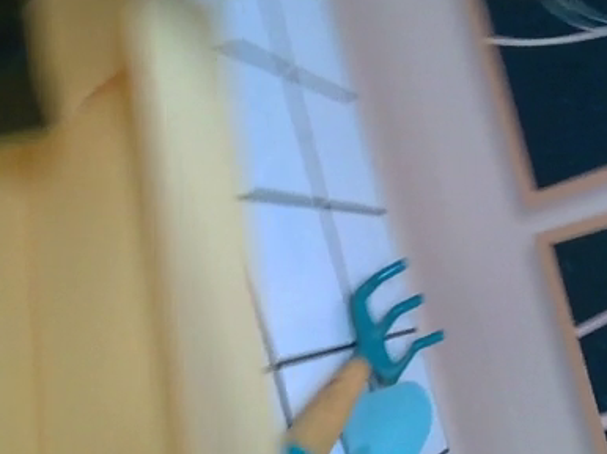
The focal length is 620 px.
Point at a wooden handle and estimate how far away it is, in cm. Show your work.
Position in the image: (315, 429)
Edges: (306, 407), (344, 430)
Size in the image = sqrt((344 - 306)^2 + (430 - 407)^2) = 44 px
True size ≈ 2.4 cm
Depth = focal length * true size / size in the image = 620 * 2.4 / 44 = 33.8 cm
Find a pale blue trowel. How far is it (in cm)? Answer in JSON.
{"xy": [386, 432], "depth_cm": 39.4}
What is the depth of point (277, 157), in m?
0.40
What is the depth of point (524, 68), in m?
0.49
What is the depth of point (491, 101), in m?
0.50
